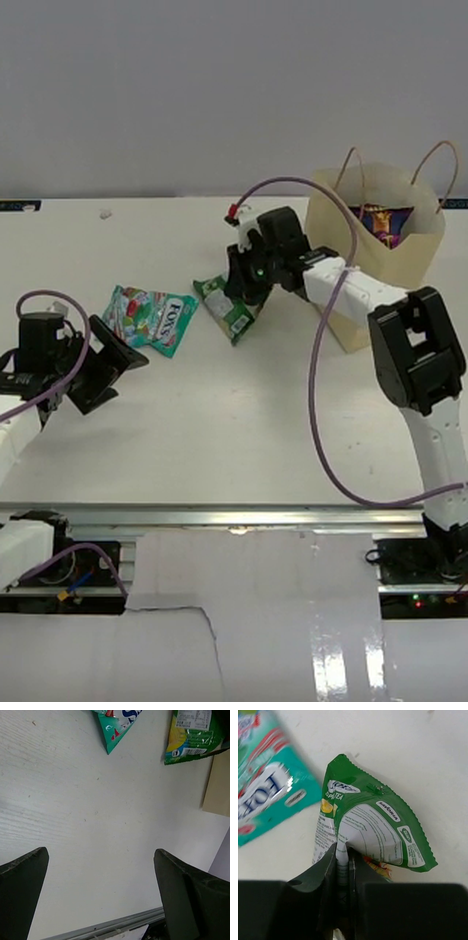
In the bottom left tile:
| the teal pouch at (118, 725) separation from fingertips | 5.8 inches |
